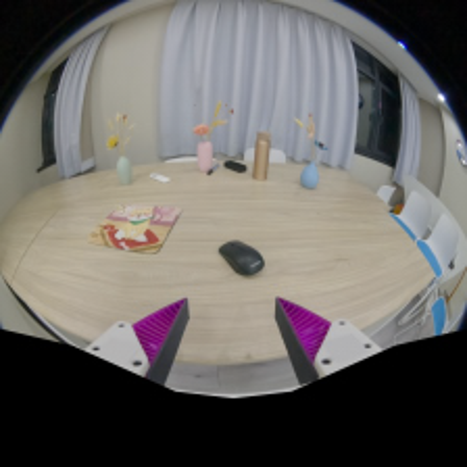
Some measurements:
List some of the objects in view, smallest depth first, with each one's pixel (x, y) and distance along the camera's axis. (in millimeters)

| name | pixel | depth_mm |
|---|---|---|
| black computer mouse | [242, 257] | 361 |
| colorful illustrated placemat | [140, 228] | 461 |
| light green vase | [124, 169] | 651 |
| brown cylindrical bottle | [263, 140] | 674 |
| dried flower | [203, 130] | 685 |
| blue vase | [309, 178] | 704 |
| pink vase | [205, 149] | 756 |
| white chair | [276, 155] | 1368 |

